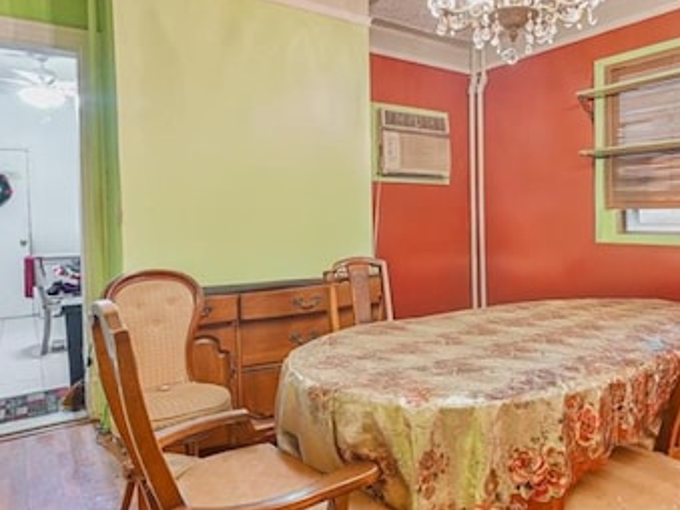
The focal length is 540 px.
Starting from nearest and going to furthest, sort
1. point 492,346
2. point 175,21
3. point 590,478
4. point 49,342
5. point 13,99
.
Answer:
point 590,478, point 492,346, point 175,21, point 49,342, point 13,99

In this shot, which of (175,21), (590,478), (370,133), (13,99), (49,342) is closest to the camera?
(590,478)

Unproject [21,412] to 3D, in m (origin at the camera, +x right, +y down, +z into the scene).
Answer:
(-1.89, 0.95, 3.67)

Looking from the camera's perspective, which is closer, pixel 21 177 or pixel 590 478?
pixel 590 478

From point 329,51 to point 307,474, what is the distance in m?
2.52

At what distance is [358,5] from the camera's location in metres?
3.30

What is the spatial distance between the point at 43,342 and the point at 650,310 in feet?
17.6

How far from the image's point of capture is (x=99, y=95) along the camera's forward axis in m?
3.09

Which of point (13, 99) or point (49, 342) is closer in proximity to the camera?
point (49, 342)

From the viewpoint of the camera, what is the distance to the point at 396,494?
1284 mm

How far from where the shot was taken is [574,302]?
2517 mm

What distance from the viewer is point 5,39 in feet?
9.70

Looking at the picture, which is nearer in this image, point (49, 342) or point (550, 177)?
point (550, 177)

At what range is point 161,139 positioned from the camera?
2824 mm

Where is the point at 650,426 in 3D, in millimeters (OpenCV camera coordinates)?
(943, 517, 1534)

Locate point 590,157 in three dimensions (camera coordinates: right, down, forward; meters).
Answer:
(1.75, -0.68, 3.52)

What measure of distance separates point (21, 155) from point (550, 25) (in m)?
6.72

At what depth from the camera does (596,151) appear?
11.1 ft

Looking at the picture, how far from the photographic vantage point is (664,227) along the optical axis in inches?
129

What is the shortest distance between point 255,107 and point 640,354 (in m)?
2.32

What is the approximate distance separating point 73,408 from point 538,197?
3444 mm

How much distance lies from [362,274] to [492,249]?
2.25 m

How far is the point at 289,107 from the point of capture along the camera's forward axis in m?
3.15
